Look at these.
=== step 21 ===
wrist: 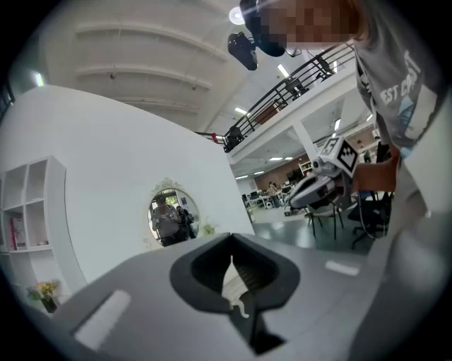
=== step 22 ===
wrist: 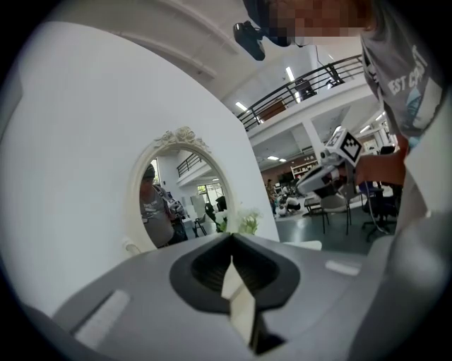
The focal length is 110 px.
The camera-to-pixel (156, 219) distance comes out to 34.3 centimetres.
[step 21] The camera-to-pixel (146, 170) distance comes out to 84.2 centimetres.
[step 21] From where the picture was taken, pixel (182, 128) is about 123.2 centimetres away.
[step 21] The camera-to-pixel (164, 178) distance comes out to 92.7 centimetres.
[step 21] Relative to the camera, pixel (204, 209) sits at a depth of 109.8 centimetres.
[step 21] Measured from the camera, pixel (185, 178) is 107.1 centimetres away.
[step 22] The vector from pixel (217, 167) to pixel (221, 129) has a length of 37.7 centimetres.
